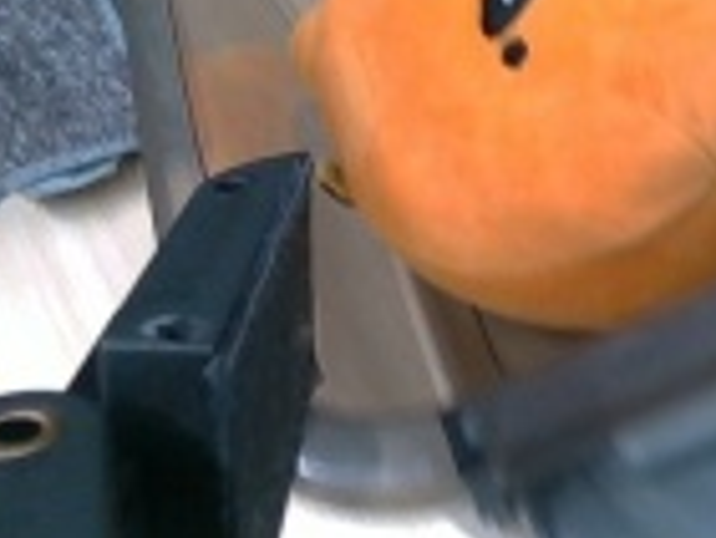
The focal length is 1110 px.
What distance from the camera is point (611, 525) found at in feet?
0.51

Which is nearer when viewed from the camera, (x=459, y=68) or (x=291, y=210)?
(x=291, y=210)

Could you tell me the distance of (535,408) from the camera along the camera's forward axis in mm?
139

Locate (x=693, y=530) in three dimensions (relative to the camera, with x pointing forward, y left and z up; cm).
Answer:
(15.6, -4.7, -3.7)

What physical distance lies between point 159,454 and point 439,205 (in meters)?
0.16

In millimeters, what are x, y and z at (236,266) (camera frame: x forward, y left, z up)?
(82, 9, 0)

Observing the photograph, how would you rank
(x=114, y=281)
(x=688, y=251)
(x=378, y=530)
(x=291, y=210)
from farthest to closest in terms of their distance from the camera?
(x=114, y=281)
(x=378, y=530)
(x=688, y=251)
(x=291, y=210)

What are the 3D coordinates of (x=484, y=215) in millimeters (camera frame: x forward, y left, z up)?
(221, -26, 11)

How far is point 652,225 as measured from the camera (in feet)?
0.67

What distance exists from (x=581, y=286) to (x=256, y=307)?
151 mm

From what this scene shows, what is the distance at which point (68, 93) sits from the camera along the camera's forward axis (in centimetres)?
39.2

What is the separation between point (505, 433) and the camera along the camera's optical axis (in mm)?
139

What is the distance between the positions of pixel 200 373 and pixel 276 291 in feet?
0.05

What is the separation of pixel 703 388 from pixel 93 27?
32.2cm

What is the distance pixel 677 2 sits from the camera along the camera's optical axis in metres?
0.20

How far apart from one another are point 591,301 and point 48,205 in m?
0.23

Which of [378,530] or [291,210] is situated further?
[378,530]

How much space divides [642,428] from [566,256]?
0.268 ft

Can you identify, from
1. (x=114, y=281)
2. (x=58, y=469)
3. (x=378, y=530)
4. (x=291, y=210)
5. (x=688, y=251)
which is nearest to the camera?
(x=58, y=469)

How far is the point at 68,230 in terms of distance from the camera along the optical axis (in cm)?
38.0

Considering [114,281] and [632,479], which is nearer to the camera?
[632,479]

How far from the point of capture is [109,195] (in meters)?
0.38

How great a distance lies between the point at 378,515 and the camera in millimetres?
145
